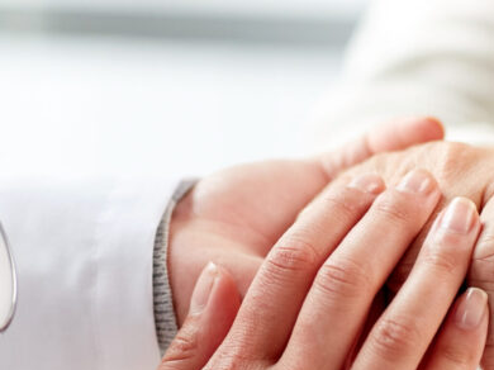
Prompt: Is the white coat cuff at pixel (128,285) less than 30 cm from the camera?
(a) No
(b) Yes
Response: a

Prompt: Camera-to-gray knit cuff at pixel (162,275) range?
(a) 53.4 cm
(b) 26.6 cm
Response: a

Prompt: What distance separates the surface at (456,231) from the camera?
(a) 47.6 cm
(b) 98.6 cm
Response: a

Prompt: What's the depth to the surface at (231,197)?
(a) 29.0 cm
(b) 56.9 cm
(c) 111.7 cm
(d) 14.8 cm
Response: b

Prompt: Looking at this photo, what's the depth of the surface at (34,302)?
(a) 53.4 cm
(b) 30.5 cm
(c) 9.9 cm
(d) 17.4 cm
Response: a

Prompt: distance the surface at (456,231) and the white coat cuff at pixel (128,285)
(a) 24.5 cm
(b) 6.1 cm
(c) 12.2 cm
Response: c

Prompt: how far the gray knit cuff at pixel (162,275) from the surface at (231,197)
(a) 5.1 cm
(b) 15.9 cm
(c) 28.1 cm
(d) 9.0 cm
Response: a

